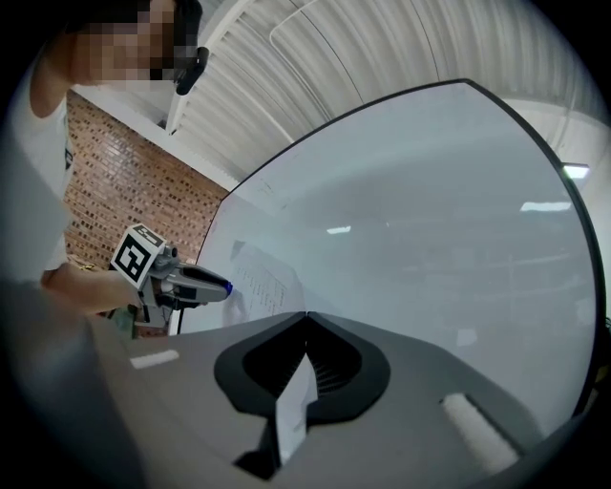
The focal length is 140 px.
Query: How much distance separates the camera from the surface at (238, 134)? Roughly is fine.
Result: 141 cm.
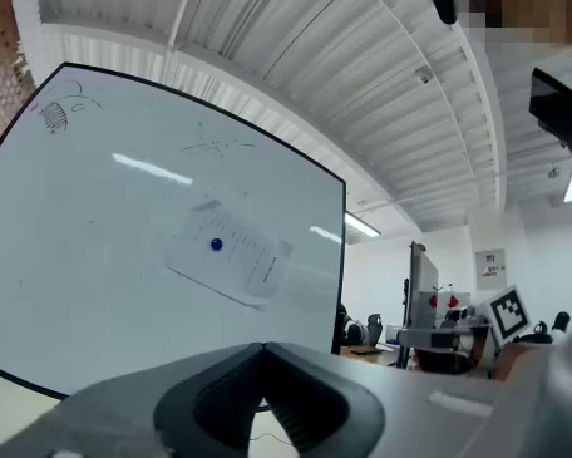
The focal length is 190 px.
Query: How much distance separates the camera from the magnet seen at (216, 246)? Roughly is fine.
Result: 45 cm.
